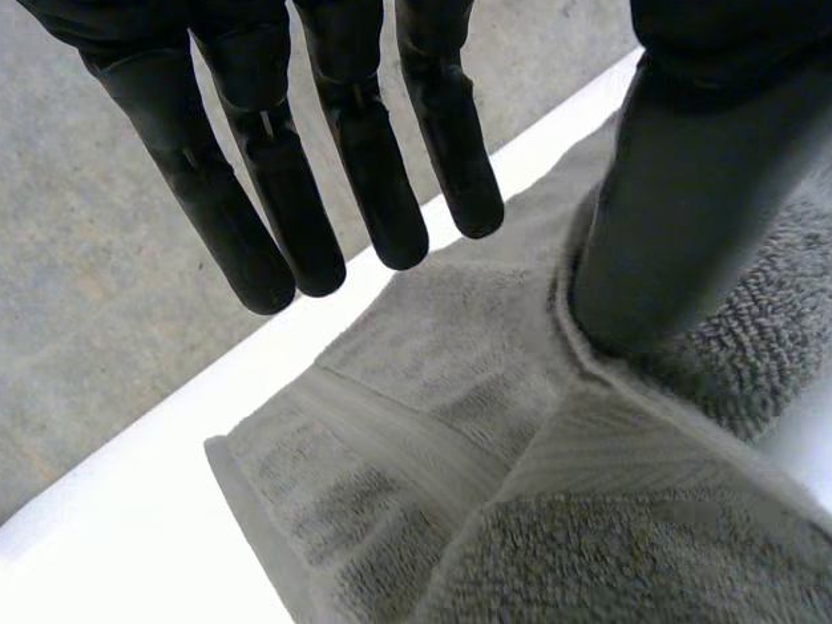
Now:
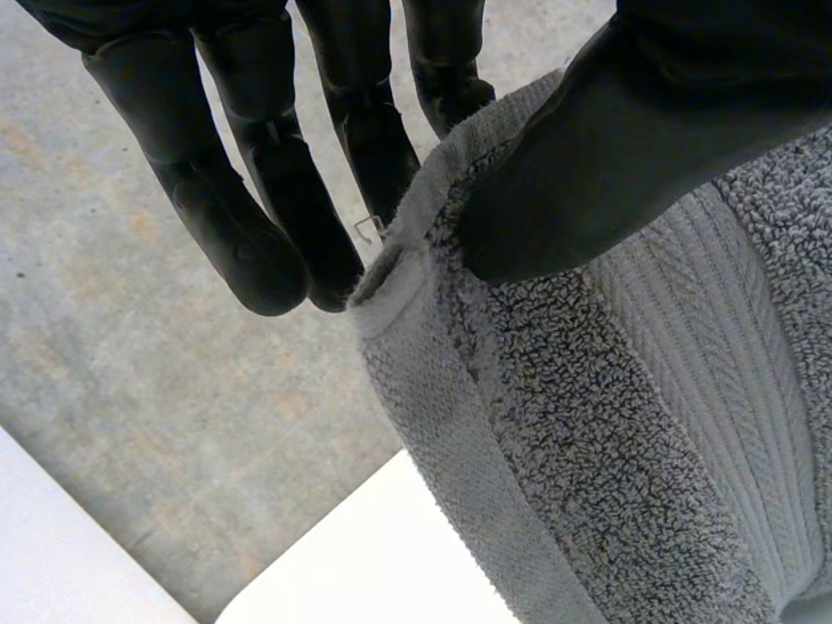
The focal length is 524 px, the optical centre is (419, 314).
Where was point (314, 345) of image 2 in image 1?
[127, 212]
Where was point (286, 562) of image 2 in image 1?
[89, 465]
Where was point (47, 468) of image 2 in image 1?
out of view
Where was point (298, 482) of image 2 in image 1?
[108, 375]
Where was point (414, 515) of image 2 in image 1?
[230, 409]
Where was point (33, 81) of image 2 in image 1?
out of view
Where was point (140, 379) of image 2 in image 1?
out of view
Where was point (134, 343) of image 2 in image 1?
out of view
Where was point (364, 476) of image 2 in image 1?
[193, 372]
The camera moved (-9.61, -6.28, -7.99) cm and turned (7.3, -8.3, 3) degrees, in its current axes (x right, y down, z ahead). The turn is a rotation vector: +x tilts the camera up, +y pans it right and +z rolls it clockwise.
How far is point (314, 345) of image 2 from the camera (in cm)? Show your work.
Same point in image 1: (127, 212)
Lens distortion: small
Corrected for the turn = (127, 212) rotated by (-7.3, 8.3, -3) degrees = (220, 297)
Parallax in x = 220 - 314 = -94 px
Pixels from centre = 220 - 419 = -199 px
Depth = (focal length * move right - pixels from centre * move ahead) / parallax = (524 * (-9.61) - (-199) * (-7.99)) / (-94) = (-5035.64 - 1590.01) / (-94) = -6625.65 / (-94) = 70.5 cm
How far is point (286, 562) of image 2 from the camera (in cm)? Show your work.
Same point in image 1: (89, 465)
Lens distortion: small
Corrected for the turn = (89, 465) rotated by (-7.3, 8.3, -3) degrees = (184, 541)
Parallax in x = 184 - 286 = -102 px
Pixels from centre = 184 - 419 = -235 px
Depth = (focal length * move right - pixels from centre * move ahead) / parallax = (524 * (-9.61) - (-235) * (-7.99)) / (-102) = (-5035.64 - 1877.65) / (-102) = -6913.29 / (-102) = 67.8 cm
